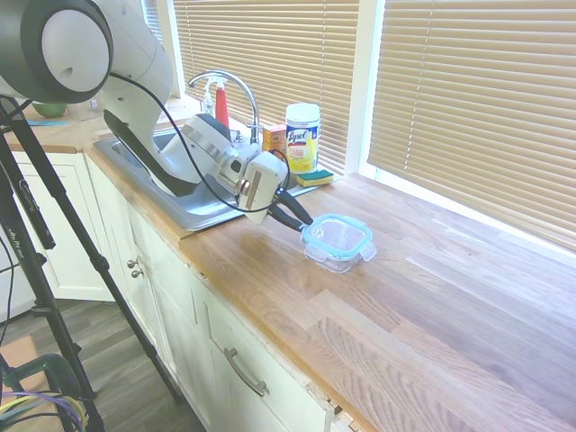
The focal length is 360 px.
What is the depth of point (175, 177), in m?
0.681
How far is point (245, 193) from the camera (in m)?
0.809
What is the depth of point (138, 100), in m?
0.516
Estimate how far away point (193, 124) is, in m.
0.694
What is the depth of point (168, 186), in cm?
68.4
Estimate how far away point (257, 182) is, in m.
0.760
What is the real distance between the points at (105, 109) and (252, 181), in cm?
32.0
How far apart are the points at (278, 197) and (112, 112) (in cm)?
35.4
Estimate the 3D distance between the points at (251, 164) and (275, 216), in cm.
14.4
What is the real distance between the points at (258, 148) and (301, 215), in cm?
16.8
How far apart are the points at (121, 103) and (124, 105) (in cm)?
0.6
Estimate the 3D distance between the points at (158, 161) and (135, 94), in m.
0.149
